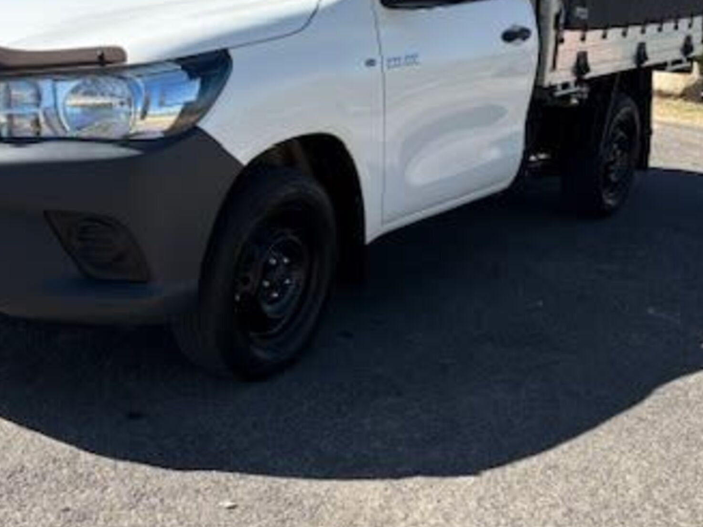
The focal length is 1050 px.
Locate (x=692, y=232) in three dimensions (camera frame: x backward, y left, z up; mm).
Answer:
(-7217, -2235, 216)

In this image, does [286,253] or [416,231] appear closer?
[286,253]

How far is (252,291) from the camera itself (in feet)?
13.1

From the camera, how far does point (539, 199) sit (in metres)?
7.91

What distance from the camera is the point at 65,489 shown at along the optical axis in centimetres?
324

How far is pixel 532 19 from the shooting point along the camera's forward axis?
5563 millimetres

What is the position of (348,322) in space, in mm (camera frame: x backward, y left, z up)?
(-4941, 19, -272)

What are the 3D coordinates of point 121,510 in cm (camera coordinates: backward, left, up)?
(-317, 70, -74)

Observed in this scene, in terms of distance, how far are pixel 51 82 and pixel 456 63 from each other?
2167 mm

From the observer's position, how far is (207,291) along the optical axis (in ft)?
12.1

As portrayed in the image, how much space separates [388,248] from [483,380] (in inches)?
77.8

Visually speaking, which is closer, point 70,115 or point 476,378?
point 70,115

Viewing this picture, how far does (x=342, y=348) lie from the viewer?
4.61 metres

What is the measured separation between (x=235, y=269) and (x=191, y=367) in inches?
25.3

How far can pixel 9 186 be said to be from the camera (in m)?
3.22

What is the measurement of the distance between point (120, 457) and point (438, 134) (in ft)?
7.16

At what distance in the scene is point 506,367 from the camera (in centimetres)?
456

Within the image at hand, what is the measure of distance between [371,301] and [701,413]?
1648 millimetres

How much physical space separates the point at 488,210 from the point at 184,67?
432 cm

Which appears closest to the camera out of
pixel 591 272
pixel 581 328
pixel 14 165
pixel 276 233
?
pixel 14 165

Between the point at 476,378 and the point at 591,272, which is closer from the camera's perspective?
the point at 476,378

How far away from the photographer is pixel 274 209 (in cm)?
384

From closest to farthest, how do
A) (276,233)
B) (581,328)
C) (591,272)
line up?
(276,233), (581,328), (591,272)
